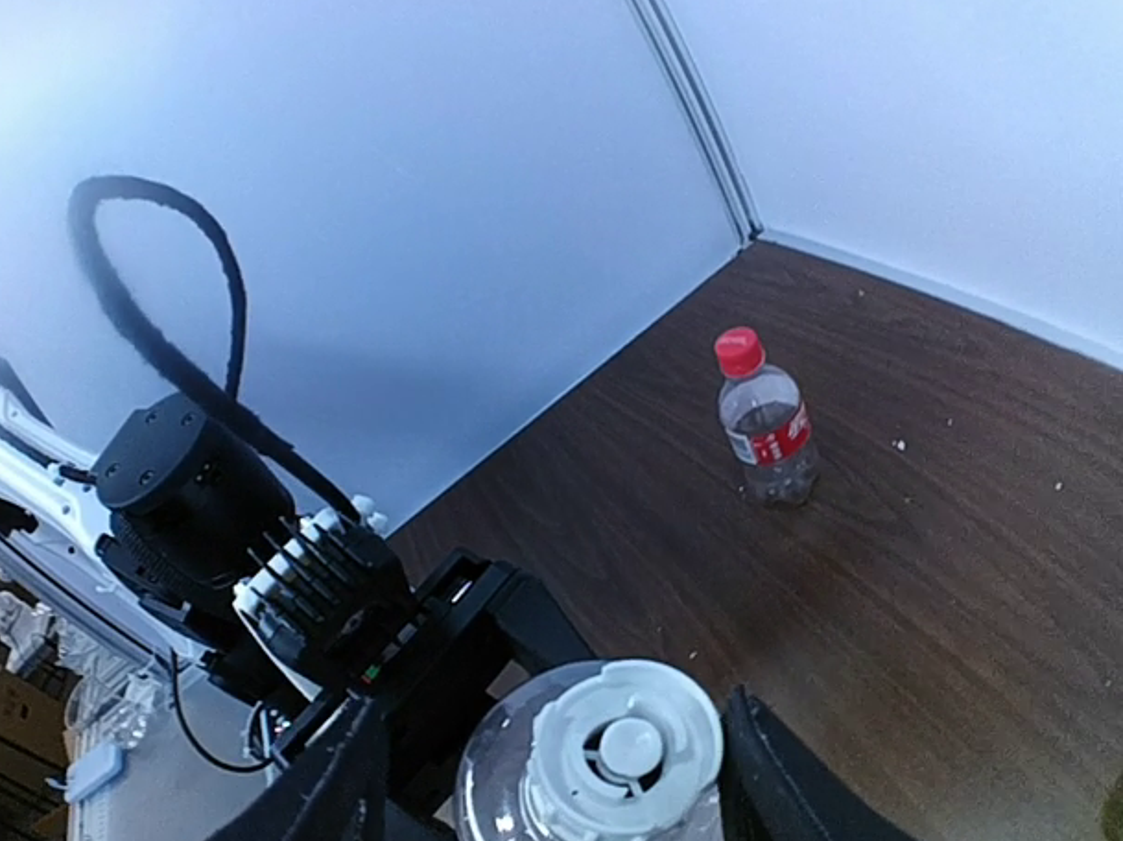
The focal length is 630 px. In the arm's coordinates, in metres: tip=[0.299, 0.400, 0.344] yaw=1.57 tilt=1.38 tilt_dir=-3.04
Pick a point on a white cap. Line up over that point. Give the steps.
White cap: pixel (626, 758)
Spot straight below the gripper: (551, 734)
Gap right in the image ≈ 0.013 m
Gap up in the image ≈ -0.008 m
Image right, in the arm's axes = (cos(yaw), sin(yaw)) = (cos(1.57), sin(1.57)) = (0.001, 1.000)
Image up, in the arm's axes = (-sin(yaw), cos(yaw)) = (-1.000, 0.001)
Move = gap right * image right + gap up * image up = 0.013 * (0.001, 1.000) + (-0.008) * (-1.000, 0.001) = (0.008, 0.013) m
New position = tip + move = (0.299, 0.400) + (0.008, 0.013) = (0.307, 0.413) m
Length of the move = sqrt(0.008^2 + 0.013^2) = 0.015 m
Lined up before moving (within 0.02 m)? 0.015 < 0.02, so yes
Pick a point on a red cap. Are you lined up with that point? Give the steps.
Red cap: pixel (740, 349)
Spot straight below the gripper: (551, 734)
Gap right in the image ≈ 0.061 m
Gap up in the image ≈ 0.293 m
Image right, in the arm's axes = (cos(yaw), sin(yaw)) = (cos(1.57), sin(1.57)) = (0.001, 1.000)
Image up, in the arm's axes = (-sin(yaw), cos(yaw)) = (-1.000, 0.001)
Move = gap right * image right + gap up * image up = 0.061 * (0.001, 1.000) + 0.293 * (-1.000, 0.001) = (-0.293, 0.061) m
New position = tip + move = (0.299, 0.400) + (-0.293, 0.061) = (0.006, 0.461) m
Length of the move = sqrt((-0.293)^2 + 0.061^2) = 0.299 m
Lined up (within 0.02 m)? 0.299 >= 0.02, so no
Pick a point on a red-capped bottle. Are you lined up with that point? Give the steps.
Red-capped bottle: pixel (760, 404)
Spot straight below the gripper: (551, 734)
Gap right in the image ≈ 0.060 m
Gap up in the image ≈ 0.288 m
Image right, in the arm's axes = (cos(yaw), sin(yaw)) = (cos(1.57), sin(1.57)) = (0.001, 1.000)
Image up, in the arm's axes = (-sin(yaw), cos(yaw)) = (-1.000, 0.001)
Move = gap right * image right + gap up * image up = 0.060 * (0.001, 1.000) + 0.288 * (-1.000, 0.001) = (-0.288, 0.060) m
New position = tip + move = (0.299, 0.400) + (-0.288, 0.060) = (0.011, 0.460) m
Length of the move = sqrt((-0.288)^2 + 0.060^2) = 0.294 m
Lined up (within 0.02 m)? 0.294 >= 0.02, so no
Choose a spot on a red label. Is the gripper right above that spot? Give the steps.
Red label: pixel (768, 449)
Spot straight below the gripper: (551, 734)
Gap right in the image ≈ 0.054 m
Gap up in the image ≈ 0.279 m
Image right, in the arm's axes = (cos(yaw), sin(yaw)) = (cos(1.57), sin(1.57)) = (0.001, 1.000)
Image up, in the arm's axes = (-sin(yaw), cos(yaw)) = (-1.000, 0.001)
Move = gap right * image right + gap up * image up = 0.054 * (0.001, 1.000) + 0.279 * (-1.000, 0.001) = (-0.279, 0.054) m
New position = tip + move = (0.299, 0.400) + (-0.279, 0.054) = (0.020, 0.454) m
Length of the move = sqrt((-0.279)^2 + 0.054^2) = 0.284 m
Lined up (within 0.02 m)? 0.284 >= 0.02, so no
